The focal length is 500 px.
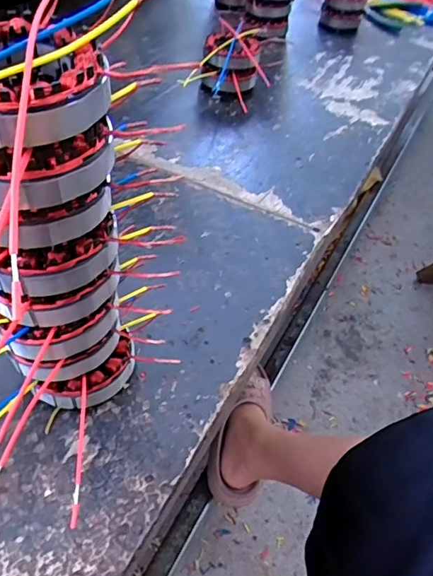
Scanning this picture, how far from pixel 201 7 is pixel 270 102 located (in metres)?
0.388

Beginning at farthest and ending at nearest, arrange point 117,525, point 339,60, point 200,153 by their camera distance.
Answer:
1. point 339,60
2. point 200,153
3. point 117,525

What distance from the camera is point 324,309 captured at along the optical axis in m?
1.197

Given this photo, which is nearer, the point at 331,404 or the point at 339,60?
the point at 339,60

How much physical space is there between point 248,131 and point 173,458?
503 mm

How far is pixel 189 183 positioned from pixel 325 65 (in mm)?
460

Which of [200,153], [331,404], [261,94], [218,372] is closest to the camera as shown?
[218,372]

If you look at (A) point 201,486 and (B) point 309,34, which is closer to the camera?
(A) point 201,486

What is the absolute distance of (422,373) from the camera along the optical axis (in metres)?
1.091

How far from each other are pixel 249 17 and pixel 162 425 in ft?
2.719

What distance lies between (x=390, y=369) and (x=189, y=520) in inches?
23.24

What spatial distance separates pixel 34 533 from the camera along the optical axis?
32.4 cm

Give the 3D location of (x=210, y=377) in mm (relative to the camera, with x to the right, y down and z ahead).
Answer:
(-5, 76, 419)

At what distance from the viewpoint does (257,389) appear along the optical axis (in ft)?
2.594

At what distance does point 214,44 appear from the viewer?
762 millimetres

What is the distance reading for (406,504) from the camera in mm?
485

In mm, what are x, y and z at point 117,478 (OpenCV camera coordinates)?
(-71, 137, 352)

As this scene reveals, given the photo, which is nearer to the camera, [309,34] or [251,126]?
[251,126]

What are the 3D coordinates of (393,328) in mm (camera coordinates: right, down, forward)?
(416, 95, 1176)

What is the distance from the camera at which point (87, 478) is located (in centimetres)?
35.0

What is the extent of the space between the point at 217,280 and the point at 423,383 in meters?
0.762

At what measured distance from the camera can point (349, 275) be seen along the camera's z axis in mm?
1263

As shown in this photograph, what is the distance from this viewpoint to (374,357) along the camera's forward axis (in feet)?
3.669
